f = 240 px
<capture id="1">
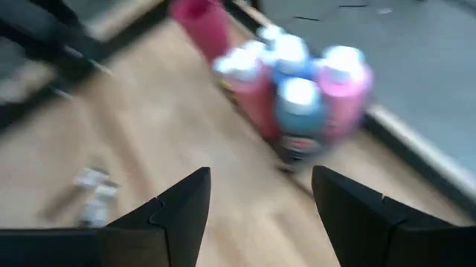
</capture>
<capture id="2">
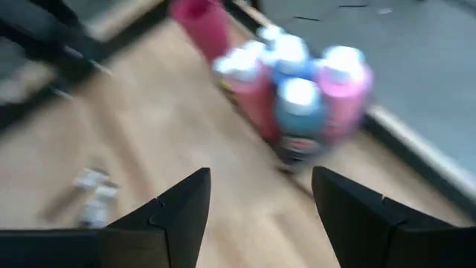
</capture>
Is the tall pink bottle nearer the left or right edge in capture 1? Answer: Right
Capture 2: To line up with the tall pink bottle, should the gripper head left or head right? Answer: Right
